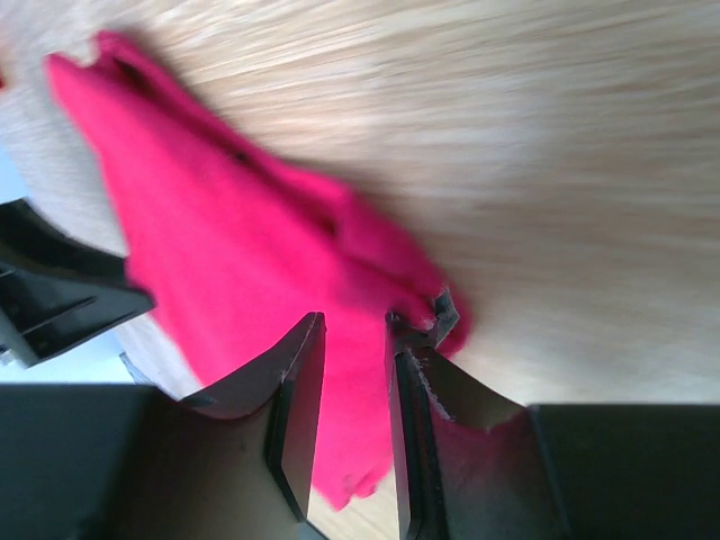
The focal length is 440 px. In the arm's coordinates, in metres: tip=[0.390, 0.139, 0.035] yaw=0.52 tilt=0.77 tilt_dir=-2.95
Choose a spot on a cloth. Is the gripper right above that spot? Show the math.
Cloth: at (245, 242)
Spot straight below the gripper: (371, 309)
Error right in the image ~ -0.063 m
Error up in the image ~ 0.004 m
Image right, in the arm's axes = (cos(yaw), sin(yaw)) = (cos(0.52), sin(0.52)) = (0.868, 0.497)
Image up, in the arm's axes = (-sin(yaw), cos(yaw)) = (-0.497, 0.868)
Move = error right * image right + error up * image up = -0.063 * (0.868, 0.497) + 0.004 * (-0.497, 0.868) = (-0.057, -0.028) m
Target = tip + move = (0.390, 0.139) + (-0.057, -0.028) = (0.333, 0.111) m
Length of the move = sqrt((-0.057)**2 + (-0.028)**2) = 0.064 m
Lined up (within 0.02 m)? 0.064 >= 0.02, so no
